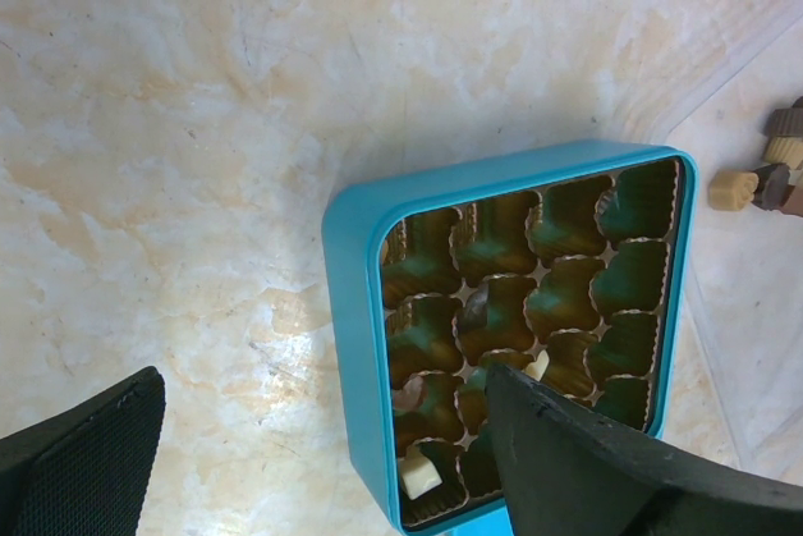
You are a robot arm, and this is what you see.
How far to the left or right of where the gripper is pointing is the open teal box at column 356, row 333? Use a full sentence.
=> To be in line with the open teal box at column 356, row 333, the fingertips should slide 0.6 inches to the right.
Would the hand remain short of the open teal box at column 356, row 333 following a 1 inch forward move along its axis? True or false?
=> true
